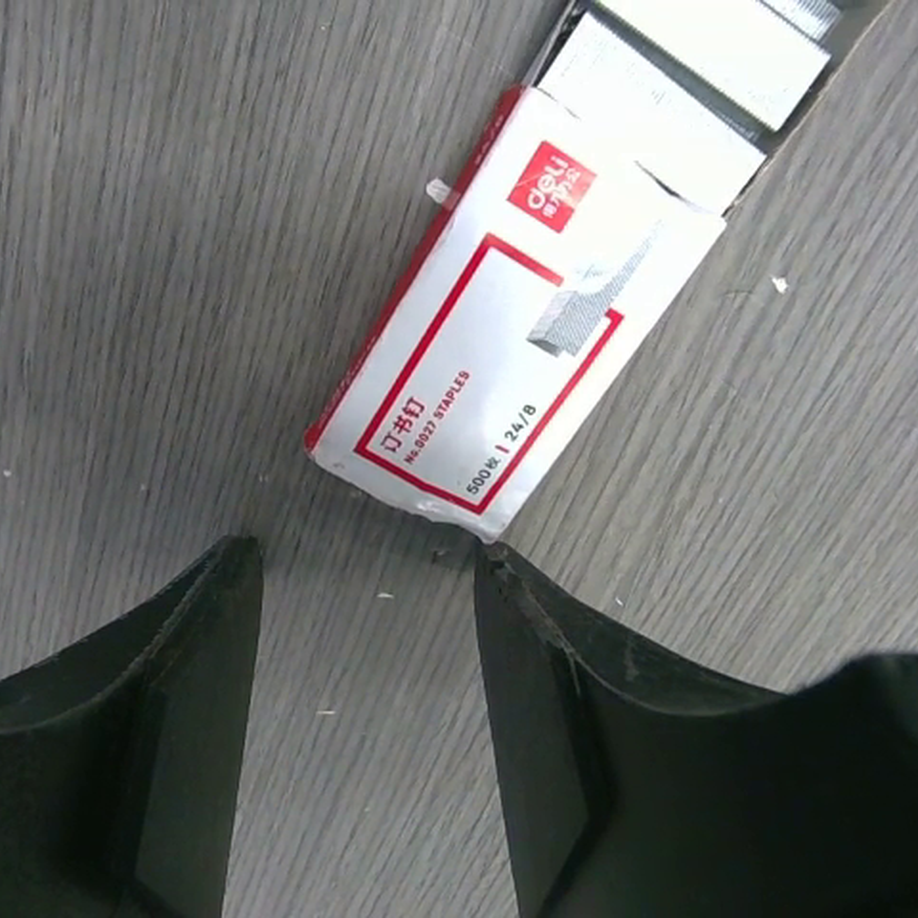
**Determine whether the box at pixel 574,228 is within 50mm of the end-effector fingertips.**
Nope.

